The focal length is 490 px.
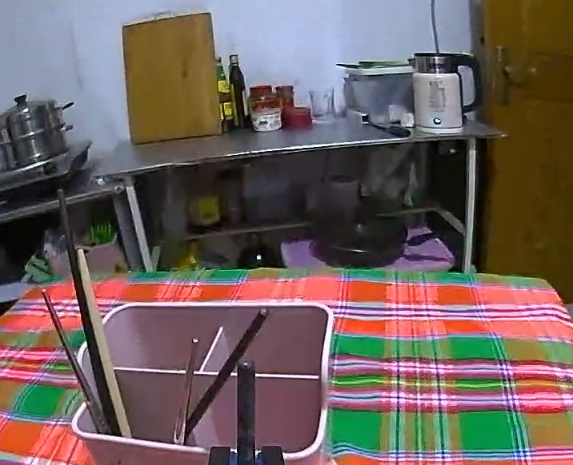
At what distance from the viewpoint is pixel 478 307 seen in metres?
0.545

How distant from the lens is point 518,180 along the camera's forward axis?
156.0 cm

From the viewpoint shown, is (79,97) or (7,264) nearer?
(7,264)

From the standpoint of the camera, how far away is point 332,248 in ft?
5.123

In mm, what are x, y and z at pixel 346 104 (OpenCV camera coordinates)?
(219, -473, 1754)

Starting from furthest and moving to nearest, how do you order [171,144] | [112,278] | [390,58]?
1. [390,58]
2. [171,144]
3. [112,278]

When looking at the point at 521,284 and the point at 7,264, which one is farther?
the point at 7,264

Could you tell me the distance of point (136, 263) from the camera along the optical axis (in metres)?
1.399

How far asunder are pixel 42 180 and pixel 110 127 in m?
0.471

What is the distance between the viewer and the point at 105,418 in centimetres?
27.9

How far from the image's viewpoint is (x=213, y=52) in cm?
159.4

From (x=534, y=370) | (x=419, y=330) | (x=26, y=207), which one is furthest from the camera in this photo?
(x=26, y=207)

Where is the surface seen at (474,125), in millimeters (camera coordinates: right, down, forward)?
(581, -354, 1441)

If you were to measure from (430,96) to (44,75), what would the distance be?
51.10 inches

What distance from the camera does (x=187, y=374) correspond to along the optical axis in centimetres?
27.4

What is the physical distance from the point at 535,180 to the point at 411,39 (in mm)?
668

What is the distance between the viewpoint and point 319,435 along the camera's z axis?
0.775ft

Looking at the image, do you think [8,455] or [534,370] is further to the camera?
[534,370]

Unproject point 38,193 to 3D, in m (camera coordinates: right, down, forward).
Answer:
(-0.712, -0.140, 1.315)

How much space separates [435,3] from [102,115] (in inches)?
50.84

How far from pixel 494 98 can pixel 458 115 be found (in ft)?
0.687

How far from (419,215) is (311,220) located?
1.311 feet

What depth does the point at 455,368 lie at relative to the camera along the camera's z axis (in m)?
0.420
